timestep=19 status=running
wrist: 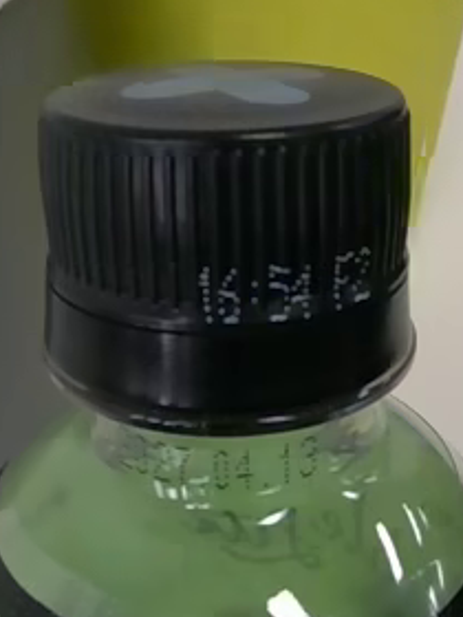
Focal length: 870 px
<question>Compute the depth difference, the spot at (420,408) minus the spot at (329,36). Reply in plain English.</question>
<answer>Around 0.076 metres deeper.</answer>
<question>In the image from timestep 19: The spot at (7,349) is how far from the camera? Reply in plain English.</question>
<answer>Maybe 0.309 metres.</answer>
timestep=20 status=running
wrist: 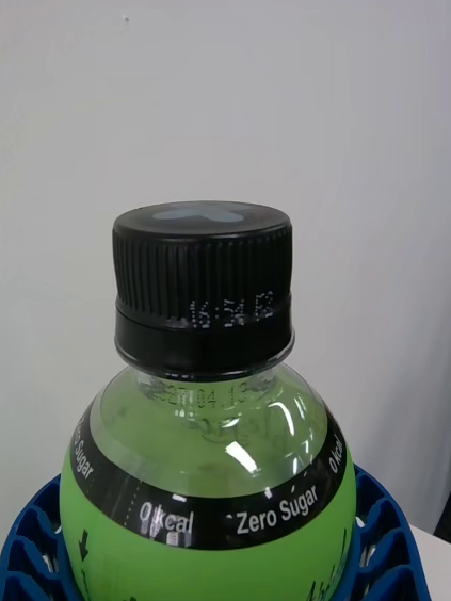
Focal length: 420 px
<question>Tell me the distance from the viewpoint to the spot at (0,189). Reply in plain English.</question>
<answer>Around 0.187 metres.</answer>
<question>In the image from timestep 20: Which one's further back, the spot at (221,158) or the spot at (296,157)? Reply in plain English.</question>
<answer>The more distant is the spot at (296,157).</answer>
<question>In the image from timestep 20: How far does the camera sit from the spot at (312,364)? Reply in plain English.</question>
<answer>0.421 metres or so.</answer>
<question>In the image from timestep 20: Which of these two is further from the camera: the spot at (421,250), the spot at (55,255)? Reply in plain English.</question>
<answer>The spot at (421,250) sits farther back.</answer>
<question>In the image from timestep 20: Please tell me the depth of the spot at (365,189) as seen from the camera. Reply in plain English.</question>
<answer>I'd estimate 0.415 metres.</answer>
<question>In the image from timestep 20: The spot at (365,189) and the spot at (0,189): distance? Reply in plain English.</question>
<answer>0.334 metres or so.</answer>
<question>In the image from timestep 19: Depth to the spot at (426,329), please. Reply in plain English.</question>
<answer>I'd say 0.440 metres.</answer>
